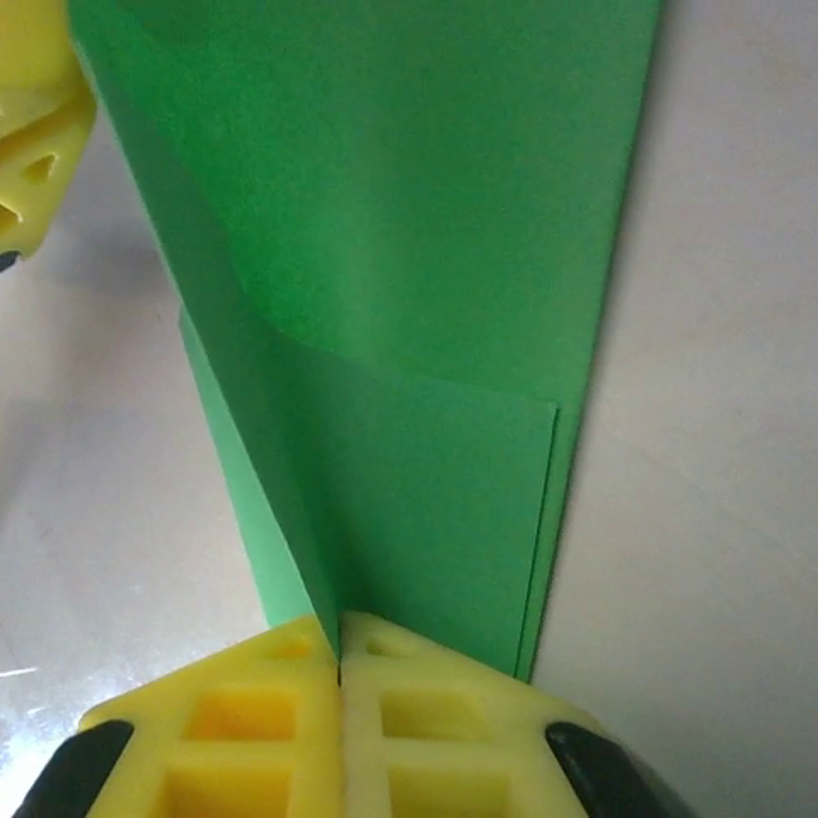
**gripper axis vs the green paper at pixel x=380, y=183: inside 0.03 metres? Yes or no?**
No.

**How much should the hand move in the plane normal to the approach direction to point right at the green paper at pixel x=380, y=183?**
Right 0.005 metres / up 0.058 metres.

